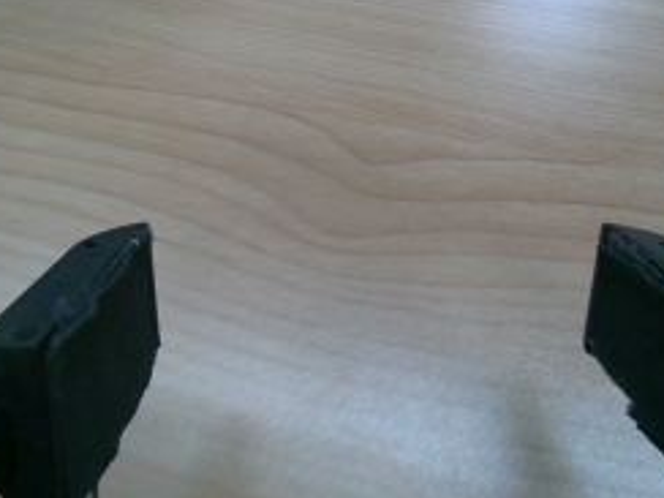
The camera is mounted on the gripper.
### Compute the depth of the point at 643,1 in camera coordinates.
7.5 in

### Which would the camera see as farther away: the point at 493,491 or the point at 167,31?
the point at 167,31

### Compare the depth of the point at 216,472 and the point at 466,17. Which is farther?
the point at 466,17

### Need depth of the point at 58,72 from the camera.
7.5 in

